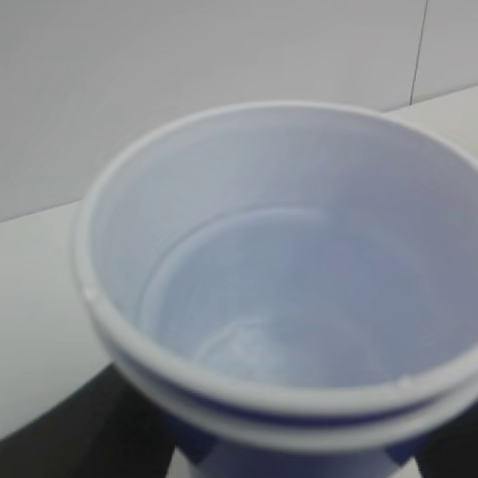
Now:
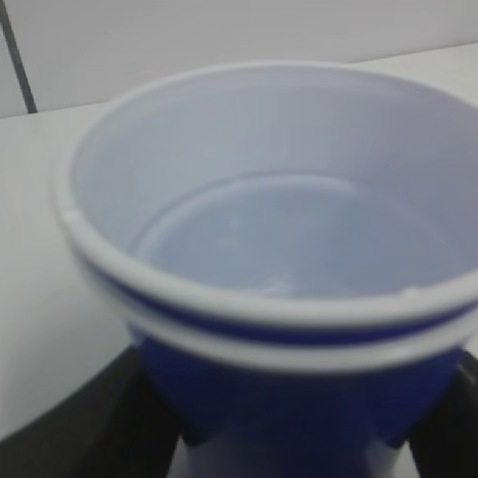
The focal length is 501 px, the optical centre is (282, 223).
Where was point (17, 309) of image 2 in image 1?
out of view
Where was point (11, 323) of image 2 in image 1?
out of view
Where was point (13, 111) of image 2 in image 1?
out of view
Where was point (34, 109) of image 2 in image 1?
out of view
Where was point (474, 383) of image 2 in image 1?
on the gripper
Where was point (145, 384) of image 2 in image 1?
on the gripper
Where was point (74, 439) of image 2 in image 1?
on the gripper
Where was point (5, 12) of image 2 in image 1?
out of view
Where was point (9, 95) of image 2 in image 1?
out of view
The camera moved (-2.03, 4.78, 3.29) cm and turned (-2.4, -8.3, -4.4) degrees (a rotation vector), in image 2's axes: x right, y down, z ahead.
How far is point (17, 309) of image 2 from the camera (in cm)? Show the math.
In image 1: out of view, so can't triangulate
Depth ≈ 16.6 cm
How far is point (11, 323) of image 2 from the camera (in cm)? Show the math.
In image 1: out of view, so can't triangulate
Depth ≈ 16.2 cm
